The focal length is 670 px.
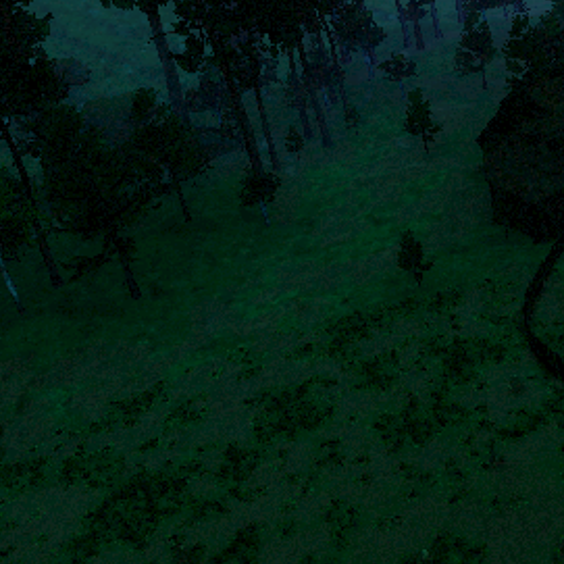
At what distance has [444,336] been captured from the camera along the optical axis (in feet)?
113

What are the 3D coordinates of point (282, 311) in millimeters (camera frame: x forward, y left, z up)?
(41896, -74, -1581)

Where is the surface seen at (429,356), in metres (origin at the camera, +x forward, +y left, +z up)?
(33.30, -7.37, -3.52)

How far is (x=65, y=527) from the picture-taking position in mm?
29337

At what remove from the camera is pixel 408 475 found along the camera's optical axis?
1042 inches

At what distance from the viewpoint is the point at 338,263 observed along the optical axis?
150ft

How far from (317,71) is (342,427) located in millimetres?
55128

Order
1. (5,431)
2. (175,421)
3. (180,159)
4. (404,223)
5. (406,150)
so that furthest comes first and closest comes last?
(406,150)
(180,159)
(404,223)
(5,431)
(175,421)

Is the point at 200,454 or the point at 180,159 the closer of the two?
the point at 200,454

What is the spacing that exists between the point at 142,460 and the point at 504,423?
54.0 feet

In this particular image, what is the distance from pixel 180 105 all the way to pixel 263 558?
57.2 meters

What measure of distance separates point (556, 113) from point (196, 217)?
29.5m

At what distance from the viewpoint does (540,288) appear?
3548cm

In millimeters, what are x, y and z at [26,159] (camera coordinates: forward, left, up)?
(79878, 30599, 15141)

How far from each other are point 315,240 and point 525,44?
102 feet

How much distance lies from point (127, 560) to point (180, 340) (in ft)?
57.4

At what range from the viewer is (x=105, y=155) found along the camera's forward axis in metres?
43.8

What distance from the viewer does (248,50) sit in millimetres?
57806

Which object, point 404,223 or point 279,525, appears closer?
point 279,525

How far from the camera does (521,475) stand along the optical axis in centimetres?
2354

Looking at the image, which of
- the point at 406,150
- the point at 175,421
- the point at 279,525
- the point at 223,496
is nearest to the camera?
the point at 279,525

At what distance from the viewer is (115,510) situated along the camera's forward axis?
96.5 feet
